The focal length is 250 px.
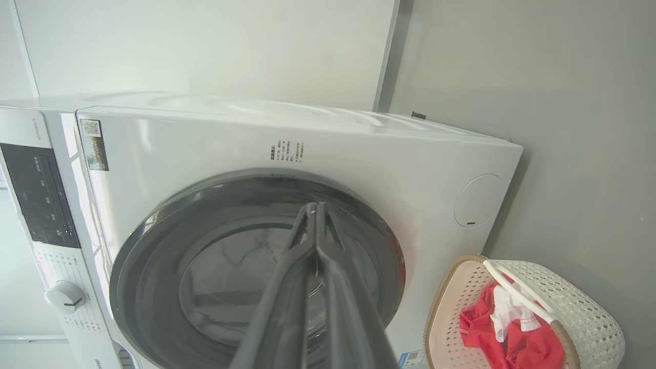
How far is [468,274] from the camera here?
44.3cm

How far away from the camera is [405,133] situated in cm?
42.3

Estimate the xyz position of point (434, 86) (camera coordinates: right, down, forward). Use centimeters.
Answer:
(31.9, -35.8, 76.6)

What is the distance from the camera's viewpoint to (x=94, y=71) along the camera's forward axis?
76.1cm

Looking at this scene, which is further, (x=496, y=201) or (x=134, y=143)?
(x=496, y=201)

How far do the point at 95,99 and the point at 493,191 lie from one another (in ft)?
2.363

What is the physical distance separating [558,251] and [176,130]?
0.626 metres

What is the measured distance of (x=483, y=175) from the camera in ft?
1.508

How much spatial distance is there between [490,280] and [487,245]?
134mm

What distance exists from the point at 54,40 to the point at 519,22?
4.097 feet

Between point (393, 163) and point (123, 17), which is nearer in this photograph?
point (393, 163)

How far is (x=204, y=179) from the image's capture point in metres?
0.367

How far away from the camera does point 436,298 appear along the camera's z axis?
1.599ft

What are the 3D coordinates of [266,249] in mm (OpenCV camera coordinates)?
(-117, 85, 470)

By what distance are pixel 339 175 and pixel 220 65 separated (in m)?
0.691

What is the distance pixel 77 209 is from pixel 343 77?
0.830m

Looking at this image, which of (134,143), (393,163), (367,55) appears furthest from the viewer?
(367,55)

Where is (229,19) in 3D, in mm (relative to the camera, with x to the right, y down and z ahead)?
(-312, -573, 766)

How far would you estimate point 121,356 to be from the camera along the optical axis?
51.8 cm

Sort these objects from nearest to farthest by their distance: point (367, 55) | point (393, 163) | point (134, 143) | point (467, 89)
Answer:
point (134, 143), point (393, 163), point (467, 89), point (367, 55)

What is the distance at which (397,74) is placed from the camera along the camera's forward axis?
1001mm

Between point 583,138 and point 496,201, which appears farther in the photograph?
point 496,201

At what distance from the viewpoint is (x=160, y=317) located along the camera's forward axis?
1.383 feet
